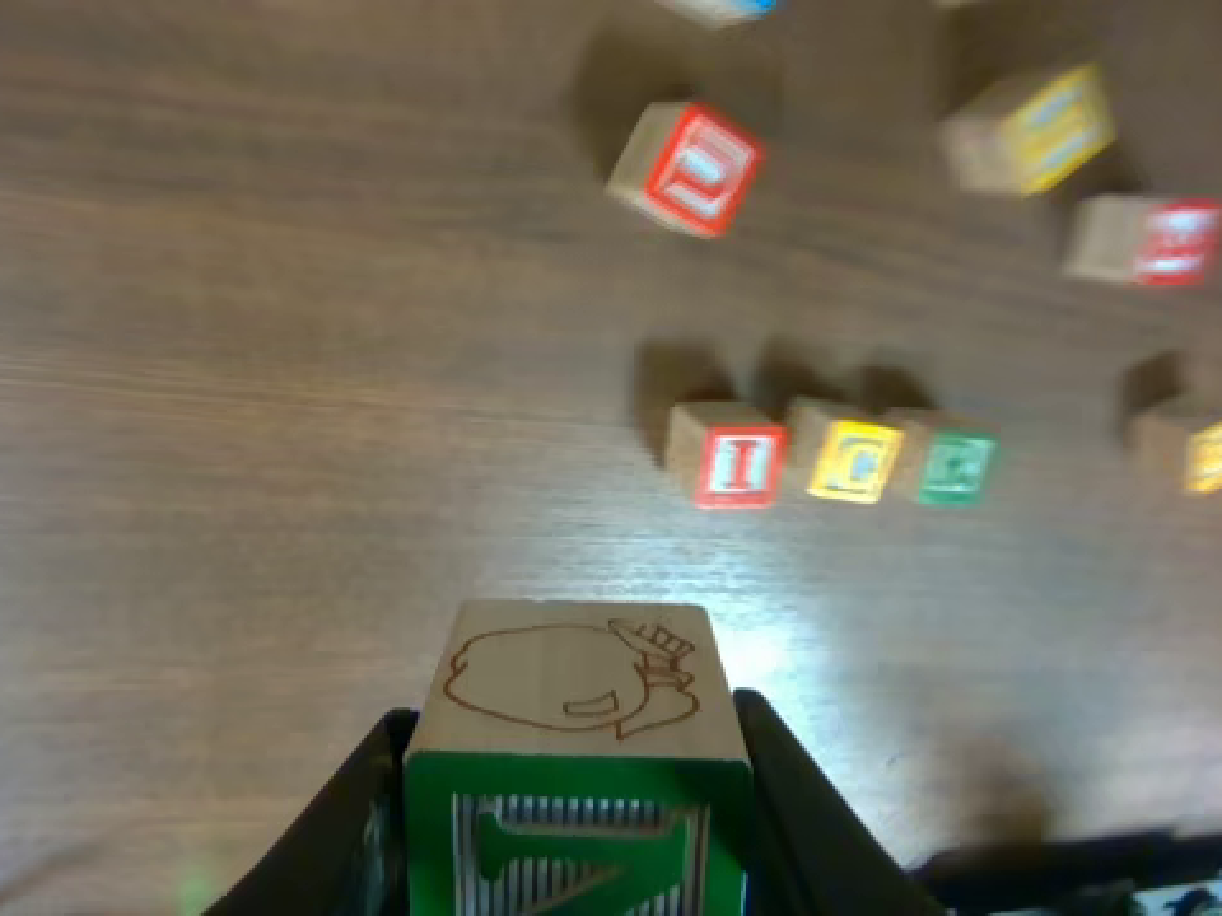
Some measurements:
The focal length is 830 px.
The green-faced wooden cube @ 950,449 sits 310 mm from the camera.
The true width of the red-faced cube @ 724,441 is 41 mm.
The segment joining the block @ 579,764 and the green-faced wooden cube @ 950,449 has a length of 281 mm.
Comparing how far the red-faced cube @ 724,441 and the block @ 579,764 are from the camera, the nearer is the block.
